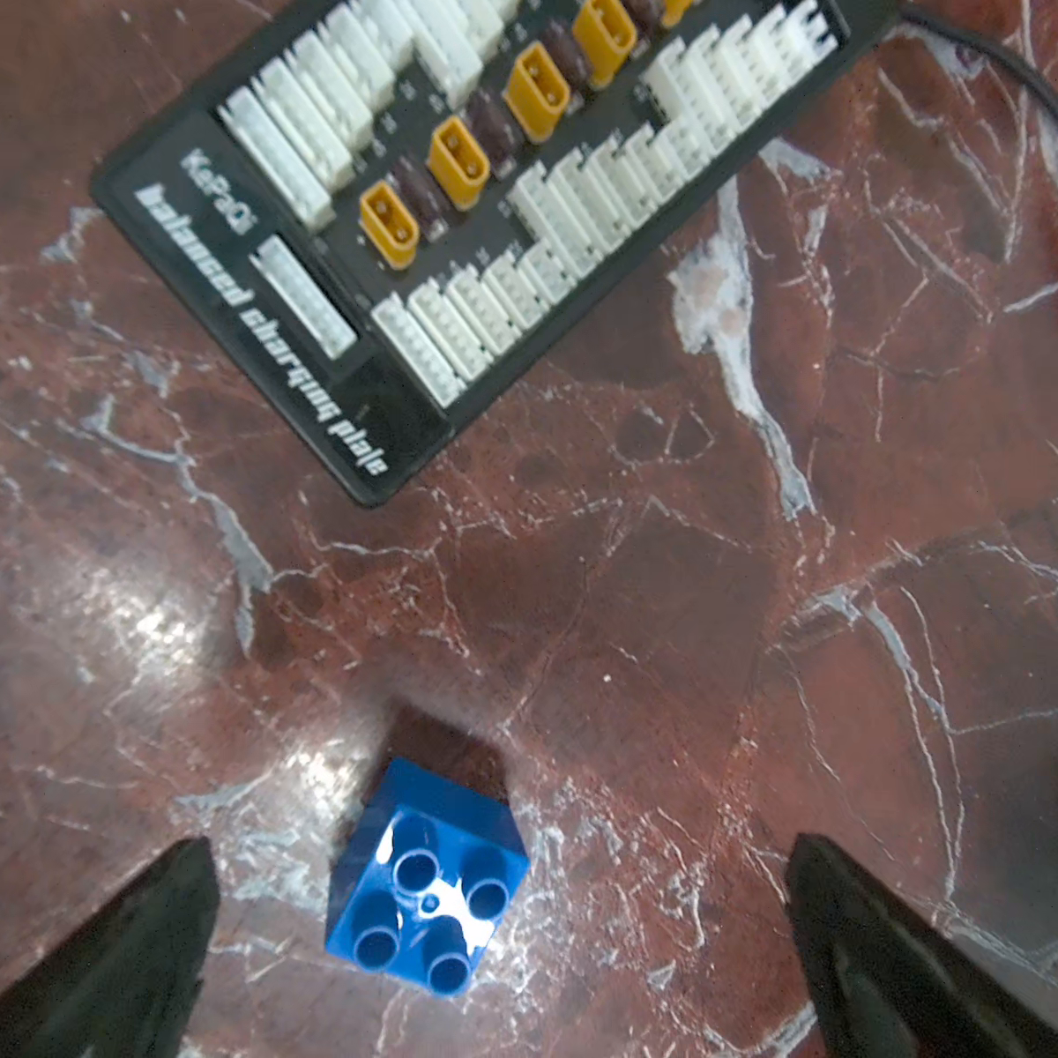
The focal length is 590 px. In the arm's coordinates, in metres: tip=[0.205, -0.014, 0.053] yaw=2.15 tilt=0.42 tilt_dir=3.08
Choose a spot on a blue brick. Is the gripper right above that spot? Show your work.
Blue brick: at (428, 880)
Spot straight below the gripper: (449, 735)
Error right in the image ≈ -0.009 m
Error up in the image ≈ -0.016 m
Image right, in the arm's axes = (cos(yaw), sin(yaw)) = (cos(2.15), sin(2.15)) = (-0.547, 0.837)
Image up, in the arm's axes = (-sin(yaw), cos(yaw)) = (-0.837, -0.547)
Move = error right · image right + error up · image up = -0.009 · (-0.547, 0.837) + (-0.016) · (-0.837, -0.547) = (0.018, 0.001) m
Goal = tip + move = (0.205, -0.014) + (0.018, 0.001) = (0.223, -0.013) m
Distance to move = √(0.018² + 0.001²) = 0.018 m
Lined up (within 0.02 m)? 0.018 < 0.02, so yes
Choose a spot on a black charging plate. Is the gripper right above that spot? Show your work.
Black charging plate: at (459, 230)
Spot straight below the gripper: (449, 735)
Error right in the image ≈ 0.000 m
Error up in the image ≈ 0.099 m
Image right, in the arm's axes = (cos(yaw), sin(yaw)) = (cos(2.15), sin(2.15)) = (-0.547, 0.837)
Image up, in the arm's axes = (-sin(yaw), cos(yaw)) = (-0.837, -0.547)
Move = error right · image right + error up · image up = 0.000 · (-0.547, 0.837) + 0.099 · (-0.837, -0.547) = (-0.083, -0.054) m
Goal = tip + move = (0.205, -0.014) + (-0.083, -0.054) = (0.122, -0.068) m
Distance to move = √((-0.083)² + (-0.054)²) = 0.099 m
Lined up (within 0.02 m)? 0.099 ≥ 0.02, so no
